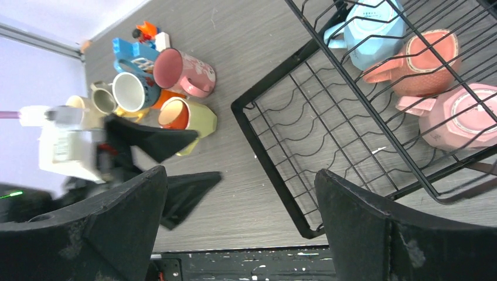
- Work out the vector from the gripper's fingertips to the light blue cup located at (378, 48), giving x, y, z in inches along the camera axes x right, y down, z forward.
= (7.0, -5.7, 7.2)
